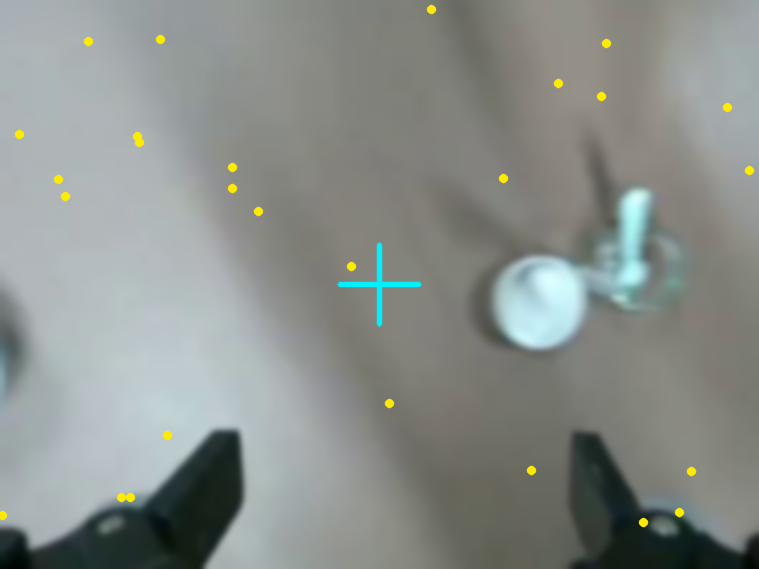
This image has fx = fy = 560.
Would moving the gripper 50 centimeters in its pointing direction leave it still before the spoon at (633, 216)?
No
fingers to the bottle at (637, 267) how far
40.0 centimeters
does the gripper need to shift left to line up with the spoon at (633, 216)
No
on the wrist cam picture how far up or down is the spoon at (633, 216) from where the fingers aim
4.8 centimeters up
